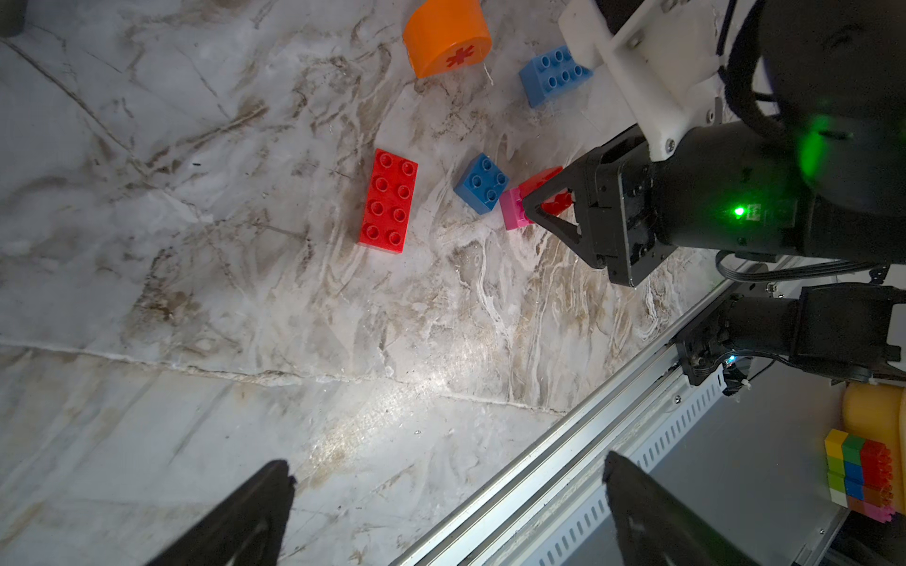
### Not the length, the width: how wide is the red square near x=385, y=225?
Approx. 3.1 cm.

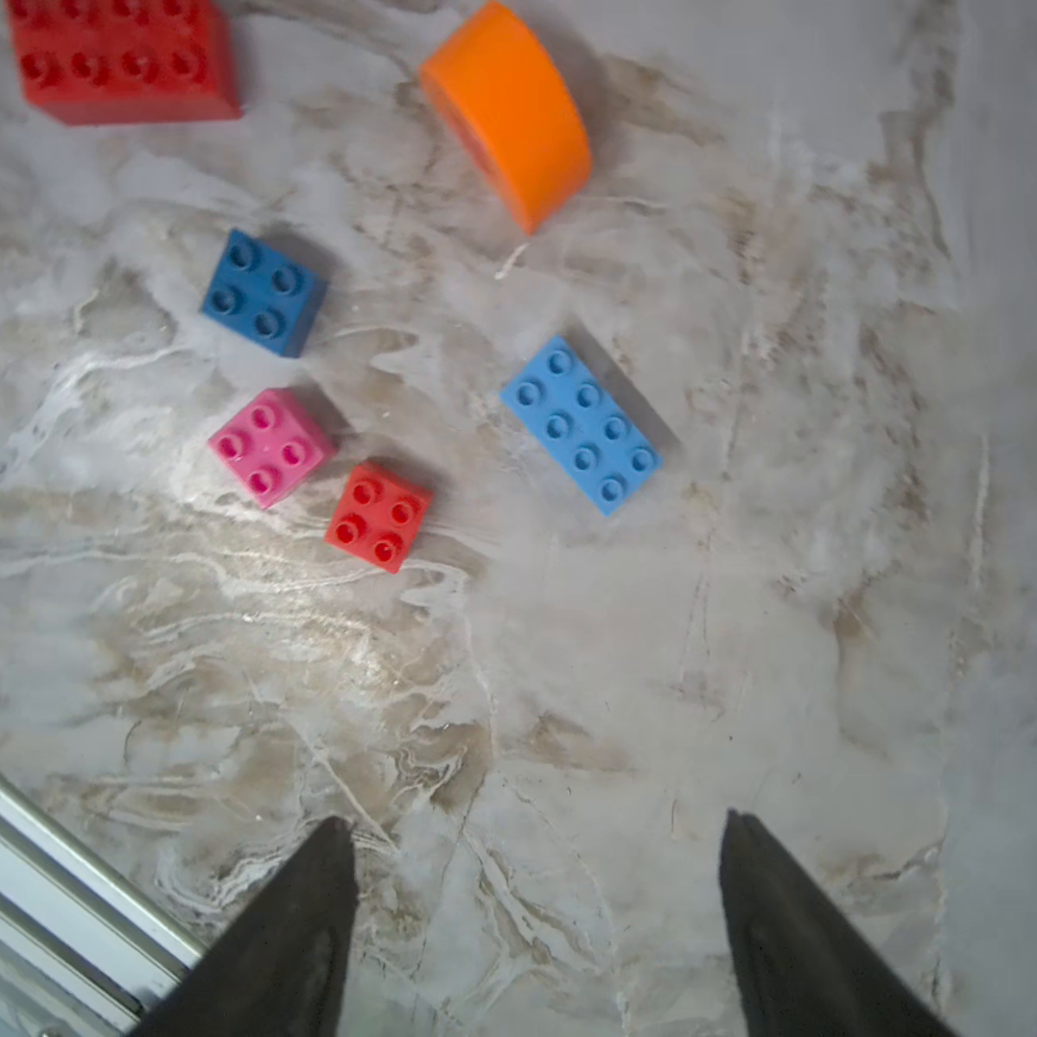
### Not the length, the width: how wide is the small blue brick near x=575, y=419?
Approx. 3.1 cm.

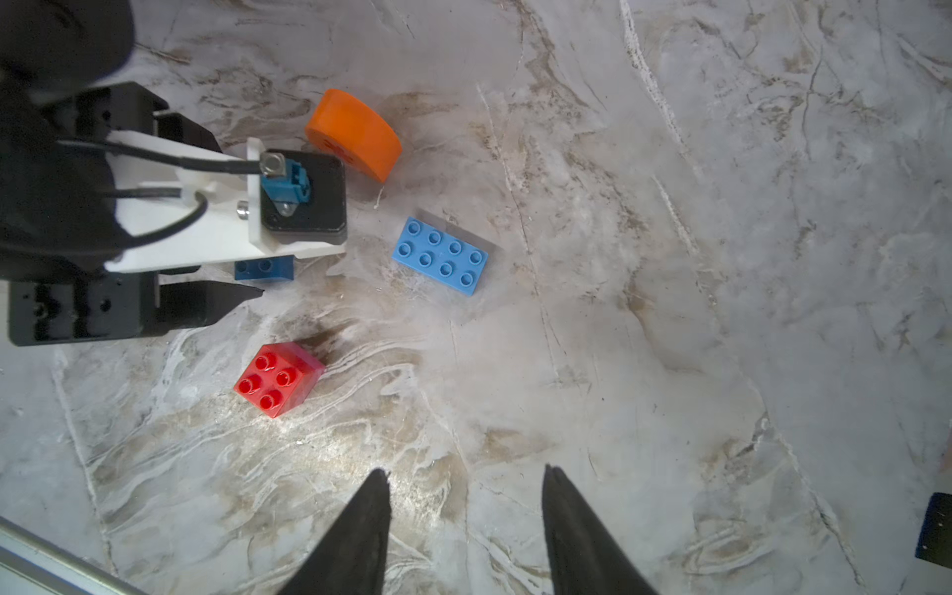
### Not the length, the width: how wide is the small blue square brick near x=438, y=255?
Approx. 3.2 cm.

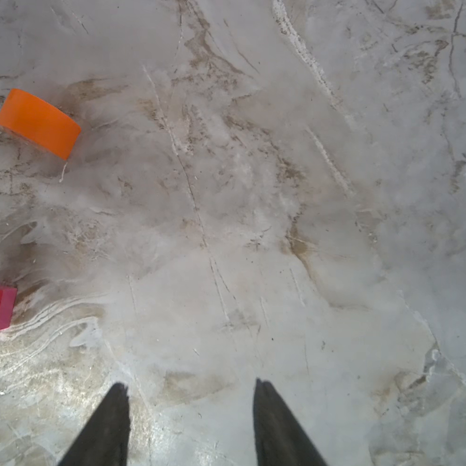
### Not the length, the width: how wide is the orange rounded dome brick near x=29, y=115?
Approx. 3.2 cm.

